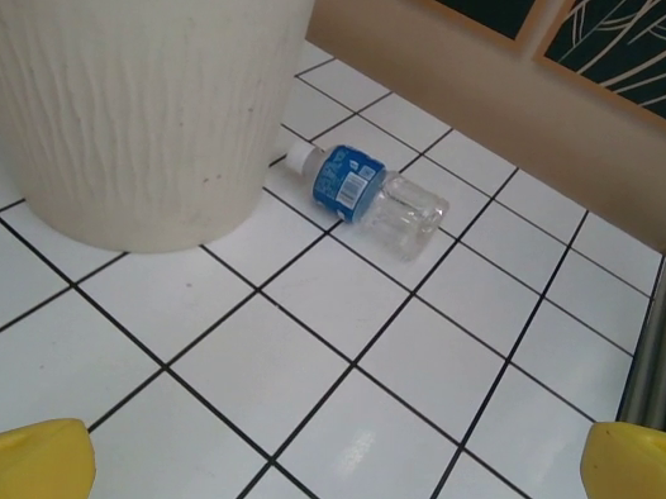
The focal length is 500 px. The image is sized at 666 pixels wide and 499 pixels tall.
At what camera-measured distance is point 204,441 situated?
0.324 metres

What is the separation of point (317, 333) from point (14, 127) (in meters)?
0.253

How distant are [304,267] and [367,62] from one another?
0.446 meters

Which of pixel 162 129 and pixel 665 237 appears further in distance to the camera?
pixel 665 237

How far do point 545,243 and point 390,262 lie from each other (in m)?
0.198

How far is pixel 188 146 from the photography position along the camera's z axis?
0.320 meters

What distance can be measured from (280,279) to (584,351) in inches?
11.33

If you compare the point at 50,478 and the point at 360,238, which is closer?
the point at 50,478

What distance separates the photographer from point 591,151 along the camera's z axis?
65.2 centimetres

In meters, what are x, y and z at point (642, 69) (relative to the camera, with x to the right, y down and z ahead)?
(0.357, -0.208, 0.579)

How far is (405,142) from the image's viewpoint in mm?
622

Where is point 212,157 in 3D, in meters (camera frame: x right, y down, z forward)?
(-0.082, -0.062, 0.339)

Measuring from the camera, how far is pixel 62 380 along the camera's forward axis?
327 mm

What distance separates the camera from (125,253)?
40.6 centimetres

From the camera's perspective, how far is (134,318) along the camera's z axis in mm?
371

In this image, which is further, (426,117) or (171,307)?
(426,117)

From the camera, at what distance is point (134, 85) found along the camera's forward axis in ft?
0.901

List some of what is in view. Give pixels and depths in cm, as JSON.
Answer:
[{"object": "stray bottle", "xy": [365, 191], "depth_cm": 45.5}, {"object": "bin wall", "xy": [143, 84], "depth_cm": 27.6}]
